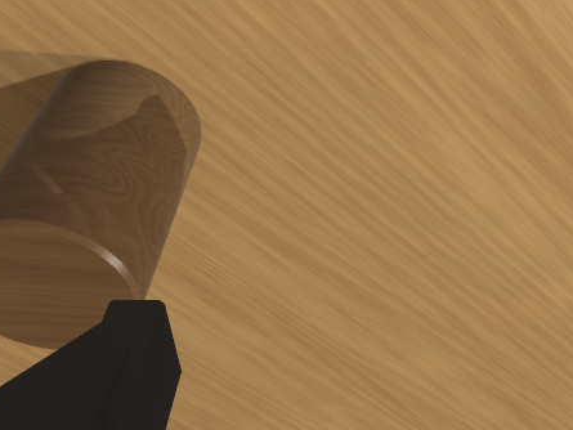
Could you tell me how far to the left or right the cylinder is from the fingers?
0.068 meters to the left

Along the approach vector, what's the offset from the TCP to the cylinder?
approx. 0.053 meters

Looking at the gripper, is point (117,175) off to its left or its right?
left

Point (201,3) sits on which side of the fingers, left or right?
left

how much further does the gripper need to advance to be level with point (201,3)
approx. 0.110 meters

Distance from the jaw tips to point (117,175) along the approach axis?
approx. 0.067 meters

